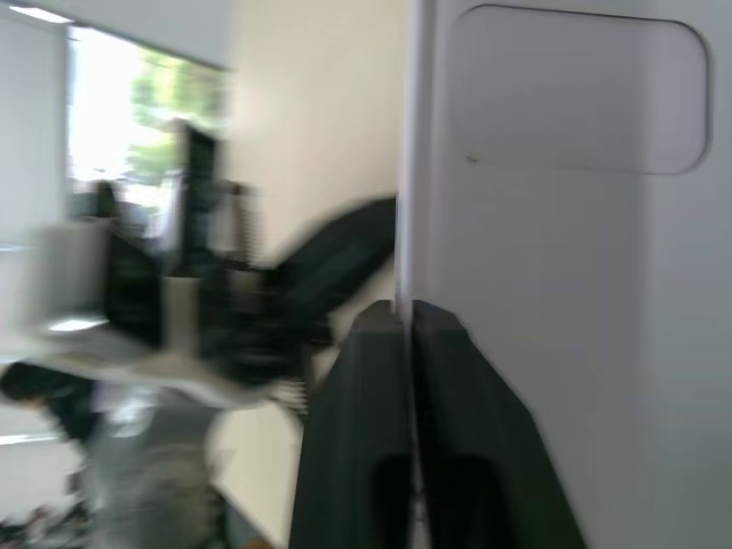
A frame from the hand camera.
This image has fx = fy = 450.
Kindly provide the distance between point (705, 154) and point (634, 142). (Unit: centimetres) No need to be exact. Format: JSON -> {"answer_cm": 2}
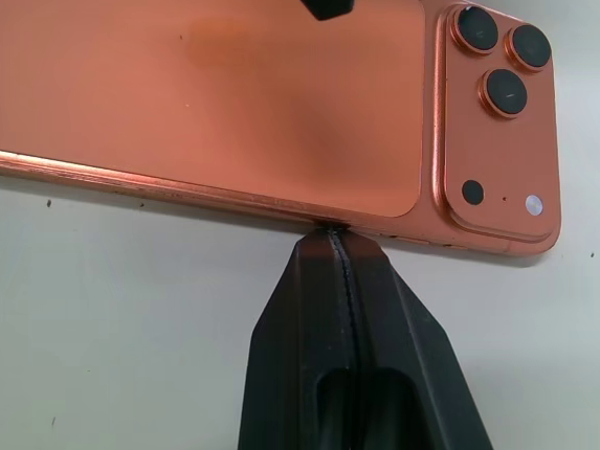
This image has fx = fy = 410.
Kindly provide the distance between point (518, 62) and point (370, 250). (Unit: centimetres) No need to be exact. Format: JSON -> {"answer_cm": 8}
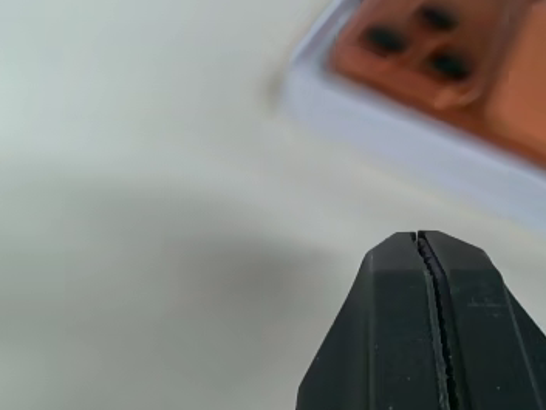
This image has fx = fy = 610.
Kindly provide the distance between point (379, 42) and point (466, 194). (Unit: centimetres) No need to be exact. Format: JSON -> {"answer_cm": 5}
